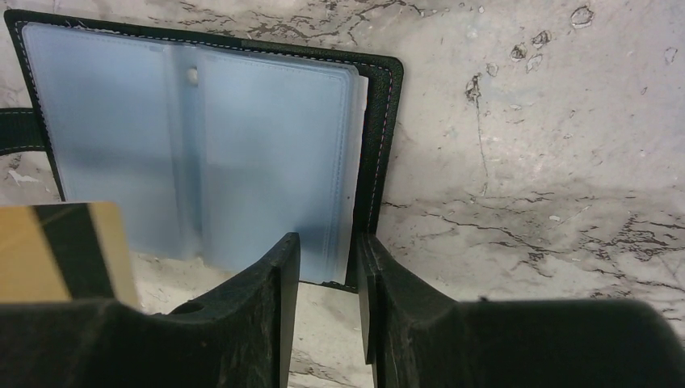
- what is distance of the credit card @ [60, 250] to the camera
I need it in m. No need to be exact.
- 0.09 metres
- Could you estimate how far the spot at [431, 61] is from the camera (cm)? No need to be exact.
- 12 centimetres
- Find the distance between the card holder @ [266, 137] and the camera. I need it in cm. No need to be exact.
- 13 centimetres
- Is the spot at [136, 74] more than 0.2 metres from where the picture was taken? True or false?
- false
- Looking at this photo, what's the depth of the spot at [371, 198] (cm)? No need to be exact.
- 14 centimetres
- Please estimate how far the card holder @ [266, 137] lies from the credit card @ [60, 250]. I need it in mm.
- 73 millimetres
